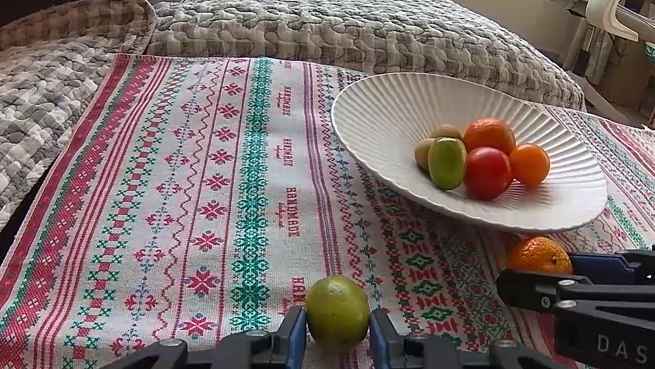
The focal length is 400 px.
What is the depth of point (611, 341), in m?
0.099
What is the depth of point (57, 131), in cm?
25.5
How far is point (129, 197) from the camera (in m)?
0.226
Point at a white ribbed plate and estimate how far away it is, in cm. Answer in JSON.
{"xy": [382, 116], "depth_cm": 30.0}
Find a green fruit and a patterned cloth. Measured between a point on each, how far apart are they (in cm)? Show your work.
Green fruit: pixel (335, 302), depth ≈ 15.0 cm
Patterned cloth: pixel (203, 192), depth ≈ 24.3 cm
Offset in the image plane ≈ 9.9 cm
Depth offset = 24.3 - 15.0 = 9.3 cm
Straight-line distance = √(offset in the image plane² + depth offset²) = √(9.9² + 9.3²) = 13.6 cm
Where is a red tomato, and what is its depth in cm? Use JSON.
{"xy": [488, 178], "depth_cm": 24.9}
